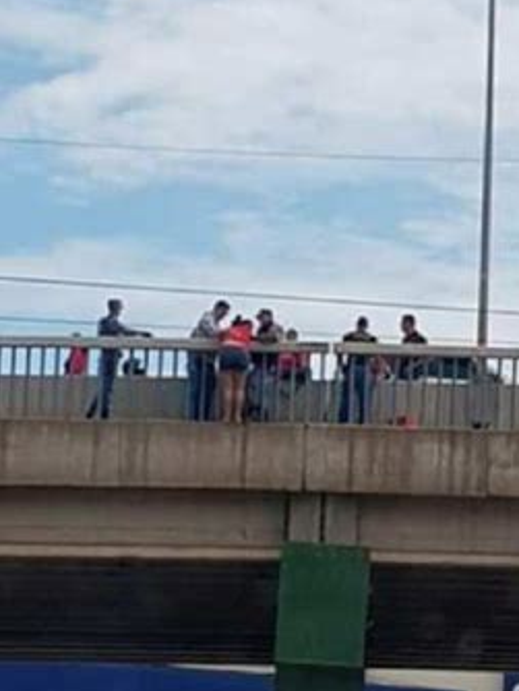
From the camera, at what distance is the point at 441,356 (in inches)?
1138

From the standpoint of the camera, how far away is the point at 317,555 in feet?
93.5

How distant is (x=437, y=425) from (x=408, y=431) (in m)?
0.75

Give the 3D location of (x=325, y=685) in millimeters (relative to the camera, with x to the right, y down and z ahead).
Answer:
(738, 3781, 28730)

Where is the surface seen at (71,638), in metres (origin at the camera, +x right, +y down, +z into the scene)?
(-2.67, 4.15, 36.63)

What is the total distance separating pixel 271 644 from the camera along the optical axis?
3664cm

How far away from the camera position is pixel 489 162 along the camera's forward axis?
41069 millimetres

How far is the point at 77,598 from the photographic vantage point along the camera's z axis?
32.4 meters

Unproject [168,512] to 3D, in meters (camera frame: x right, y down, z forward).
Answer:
(-1.01, 1.85, 28.76)

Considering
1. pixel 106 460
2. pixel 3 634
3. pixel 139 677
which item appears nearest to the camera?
pixel 106 460

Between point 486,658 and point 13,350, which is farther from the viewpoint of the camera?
point 486,658

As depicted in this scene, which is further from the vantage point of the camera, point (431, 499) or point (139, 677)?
point (139, 677)

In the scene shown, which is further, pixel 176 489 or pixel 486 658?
pixel 486 658

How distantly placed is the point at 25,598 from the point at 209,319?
17.1 ft

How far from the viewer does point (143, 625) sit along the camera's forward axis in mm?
35144

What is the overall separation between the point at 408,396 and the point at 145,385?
2.94 m

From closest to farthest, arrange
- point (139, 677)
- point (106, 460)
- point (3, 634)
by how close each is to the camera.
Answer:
1. point (106, 460)
2. point (3, 634)
3. point (139, 677)

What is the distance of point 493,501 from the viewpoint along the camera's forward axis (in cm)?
2872

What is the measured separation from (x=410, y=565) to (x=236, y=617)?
17.5 feet

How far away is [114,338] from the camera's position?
2869 centimetres

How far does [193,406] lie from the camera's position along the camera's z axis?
2904 cm

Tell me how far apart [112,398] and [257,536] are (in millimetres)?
2248

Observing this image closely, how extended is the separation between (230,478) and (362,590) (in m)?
1.98
